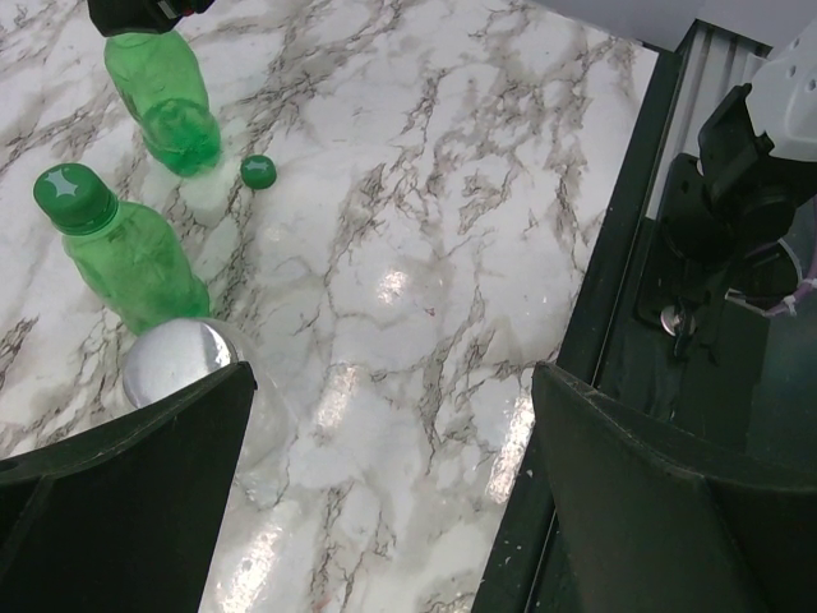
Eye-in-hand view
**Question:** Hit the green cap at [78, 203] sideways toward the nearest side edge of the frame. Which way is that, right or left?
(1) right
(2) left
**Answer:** 2

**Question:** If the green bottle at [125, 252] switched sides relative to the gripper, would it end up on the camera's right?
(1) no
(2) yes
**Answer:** 2

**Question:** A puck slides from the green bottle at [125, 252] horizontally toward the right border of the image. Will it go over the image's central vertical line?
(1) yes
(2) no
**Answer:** 1

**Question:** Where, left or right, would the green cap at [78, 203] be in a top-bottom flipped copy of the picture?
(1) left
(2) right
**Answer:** 1

